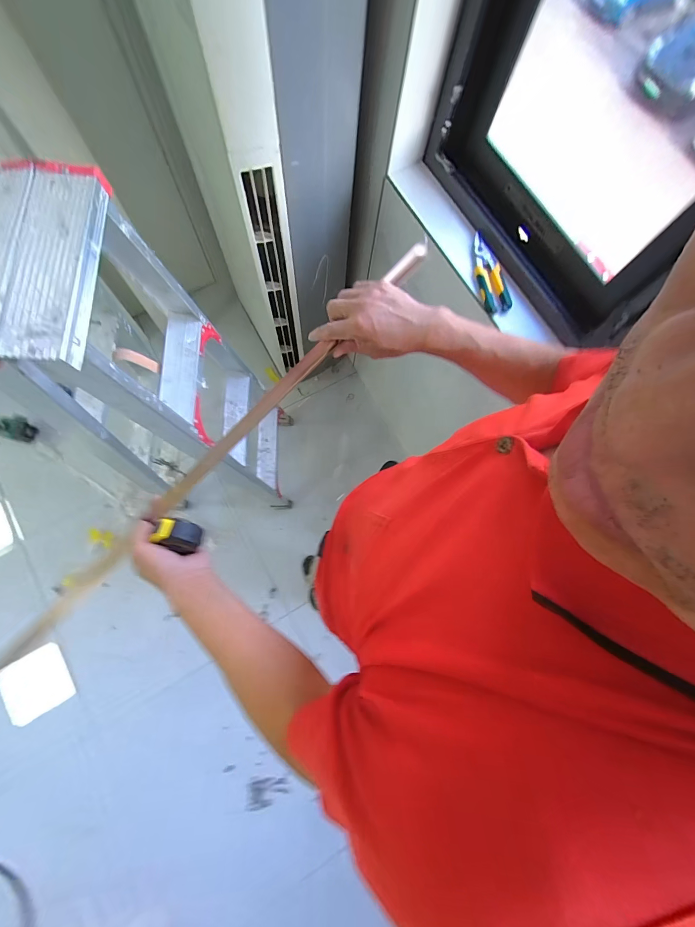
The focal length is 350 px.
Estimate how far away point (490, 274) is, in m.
0.769
